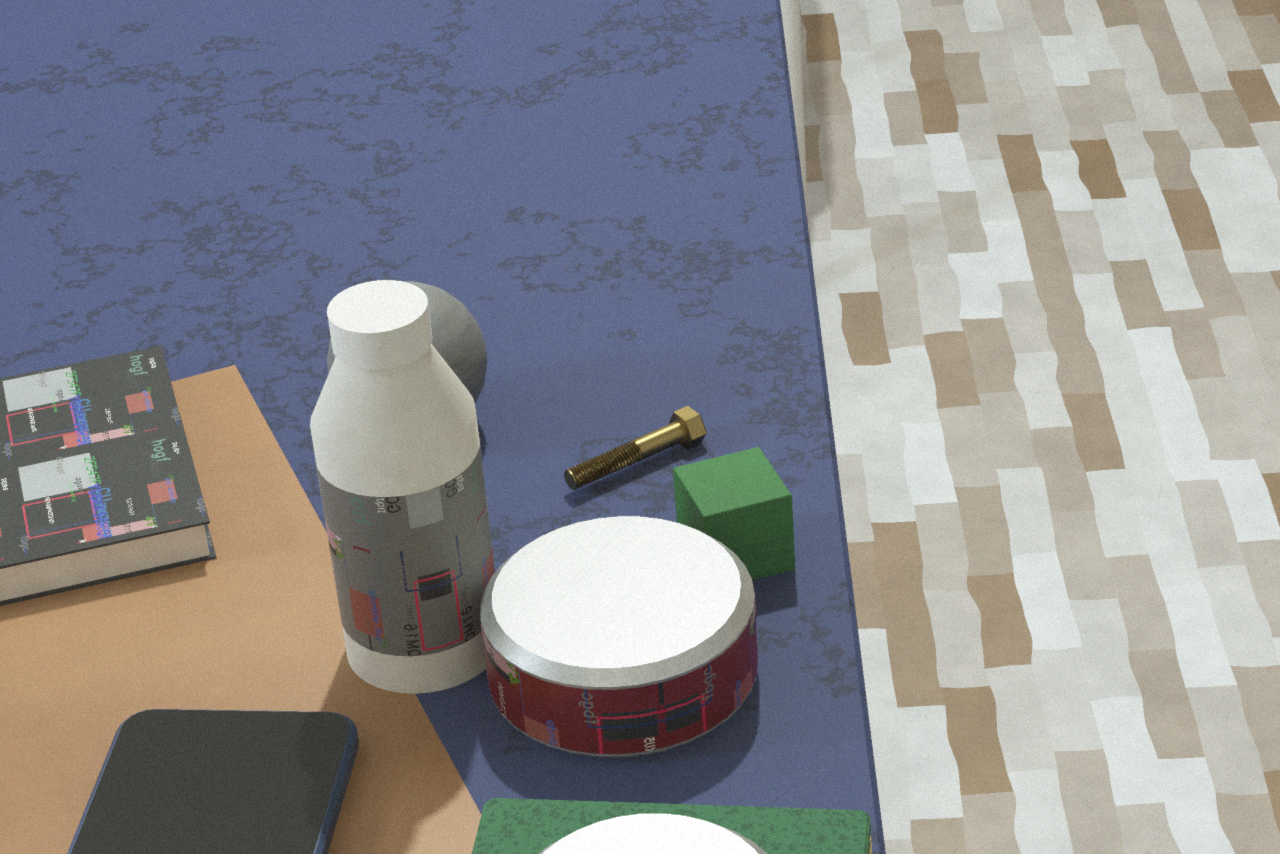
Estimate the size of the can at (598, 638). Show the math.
Actual size: about 8.3 cm
Edge pixels: (484, 647), (756, 626)
Apparent size = sqrt((756 - 484)^2 + (647 - 626)^2) = 273 px
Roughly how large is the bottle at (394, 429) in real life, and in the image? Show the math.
Actual size: about 13.4 cm
Edge pixels: (372, 281), (434, 691)
Apparent size = sqrt((434 - 372)^2 + (691 - 281)^2) = 415 px
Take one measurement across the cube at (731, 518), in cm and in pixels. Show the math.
Actual size: about 3.3 cm
Edge pixels: (693, 528), (791, 504)
Apparent size = sqrt((791 - 693)^2 + (528 - 504)^2) = 101 px
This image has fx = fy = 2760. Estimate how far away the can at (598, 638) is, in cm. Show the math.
Distance from the camera = focal length * actual size / apparent size = 2760 * 8.3 / 273 = 83.9 cm
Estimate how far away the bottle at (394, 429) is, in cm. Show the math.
Distance from the camera = focal length * actual size / apparent size = 2760 * 13.4 / 415 = 89.1 cm
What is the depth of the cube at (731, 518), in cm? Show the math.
Distance from the camera = focal length * actual size / apparent size = 2760 * 3.3 / 101 = 90.2 cm
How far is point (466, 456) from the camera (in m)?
0.838
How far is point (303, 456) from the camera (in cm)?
98.8
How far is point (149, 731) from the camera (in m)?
0.852
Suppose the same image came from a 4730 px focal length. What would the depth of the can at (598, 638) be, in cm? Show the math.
Distance from the camera = focal length * actual size / apparent size = 4730 * 8.3 / 273 = 143.8 cm
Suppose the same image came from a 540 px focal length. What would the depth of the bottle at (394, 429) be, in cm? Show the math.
Distance from the camera = focal length * actual size / apparent size = 540 * 13.4 / 415 = 17.4 cm
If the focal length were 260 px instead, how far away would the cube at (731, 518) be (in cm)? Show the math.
Distance from the camera = focal length * actual size / apparent size = 260 * 3.3 / 101 = 8.5 cm
